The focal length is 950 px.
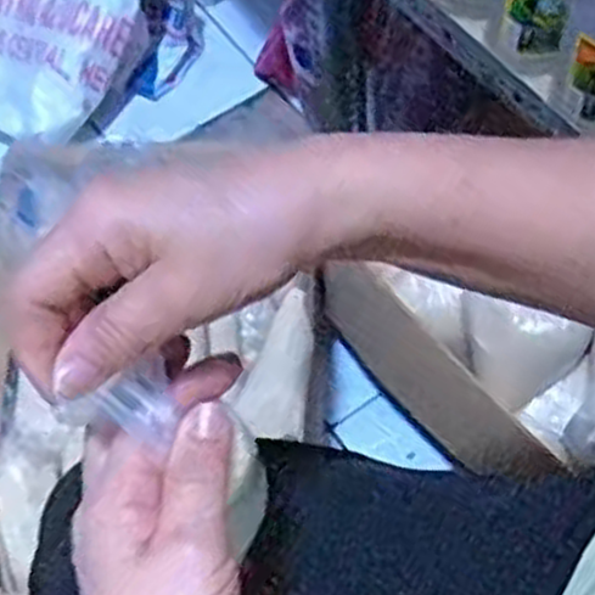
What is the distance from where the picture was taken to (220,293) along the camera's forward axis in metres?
0.327

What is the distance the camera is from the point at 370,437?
3.103ft

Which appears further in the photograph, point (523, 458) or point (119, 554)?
point (523, 458)

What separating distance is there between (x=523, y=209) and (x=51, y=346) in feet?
0.556

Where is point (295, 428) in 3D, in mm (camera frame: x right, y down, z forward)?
(-1, 101, 745)

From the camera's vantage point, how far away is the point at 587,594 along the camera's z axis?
0.428m

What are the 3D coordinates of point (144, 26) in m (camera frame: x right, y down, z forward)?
(-0.172, -0.309, 1.103)

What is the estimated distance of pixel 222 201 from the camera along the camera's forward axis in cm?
32.6

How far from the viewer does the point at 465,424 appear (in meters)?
0.811

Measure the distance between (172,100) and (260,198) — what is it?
0.883 meters

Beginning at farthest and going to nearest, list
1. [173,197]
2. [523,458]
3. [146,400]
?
1. [523,458]
2. [146,400]
3. [173,197]

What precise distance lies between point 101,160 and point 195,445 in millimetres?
556

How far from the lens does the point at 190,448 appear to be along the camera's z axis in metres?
0.360

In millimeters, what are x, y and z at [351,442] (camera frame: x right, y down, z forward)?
(54, 144, 949)

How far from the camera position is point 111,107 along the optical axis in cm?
116.9

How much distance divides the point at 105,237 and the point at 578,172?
0.536ft

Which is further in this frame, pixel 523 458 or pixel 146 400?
pixel 523 458

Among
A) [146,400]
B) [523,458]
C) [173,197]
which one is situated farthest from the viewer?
[523,458]

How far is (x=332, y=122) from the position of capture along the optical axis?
1.001 meters

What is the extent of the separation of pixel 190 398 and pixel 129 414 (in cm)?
2.3

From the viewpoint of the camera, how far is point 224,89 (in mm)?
1175

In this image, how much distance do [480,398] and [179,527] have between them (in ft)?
1.555
